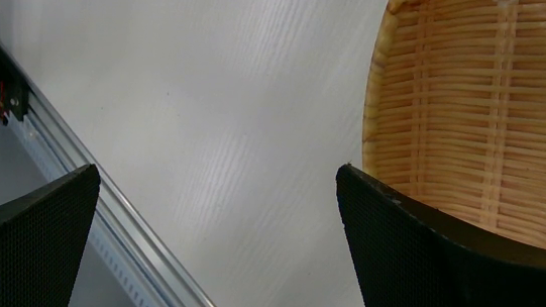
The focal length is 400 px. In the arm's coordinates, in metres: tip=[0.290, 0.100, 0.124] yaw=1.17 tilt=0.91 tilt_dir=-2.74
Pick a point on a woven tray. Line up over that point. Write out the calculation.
Woven tray: pixel (457, 105)
Where the gripper would land: (348, 112)
Error right in the picture ≈ 0.057 m
Error up in the picture ≈ 0.017 m
Picture right, in the arm's axes = (cos(yaw), sin(yaw)) = (cos(1.17), sin(1.17)) = (0.390, 0.921)
Picture up, in the arm's axes = (-sin(yaw), cos(yaw)) = (-0.921, 0.390)
Move = error right × picture right + error up × picture up = 0.057 × (0.390, 0.921) + 0.017 × (-0.921, 0.390) = (0.007, 0.059) m
New position = tip + move = (0.290, 0.100) + (0.007, 0.059) = (0.297, 0.159) m
Distance to move = √(0.007² + 0.059²) = 0.059 m
Lined up before the move (within 0.02 m)? 0.059 ≥ 0.02, so no
